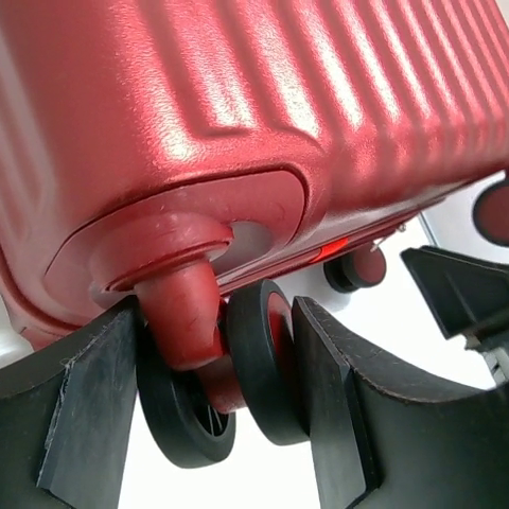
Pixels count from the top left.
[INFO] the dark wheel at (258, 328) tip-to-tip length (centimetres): 5
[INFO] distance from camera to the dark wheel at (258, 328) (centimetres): 14
